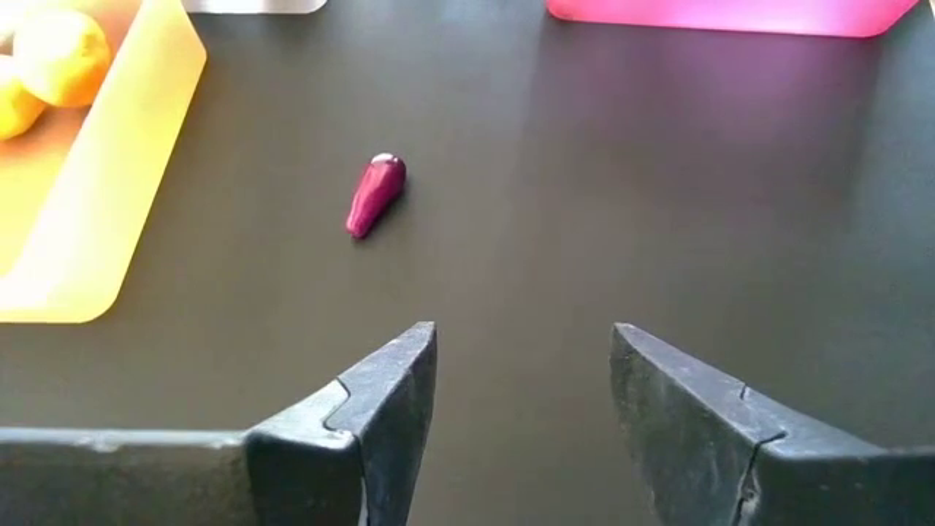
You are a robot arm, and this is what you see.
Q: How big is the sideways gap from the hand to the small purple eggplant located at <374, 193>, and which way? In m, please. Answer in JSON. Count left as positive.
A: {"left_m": 0.071}
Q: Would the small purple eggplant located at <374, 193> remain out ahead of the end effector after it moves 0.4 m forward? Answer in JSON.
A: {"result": false}
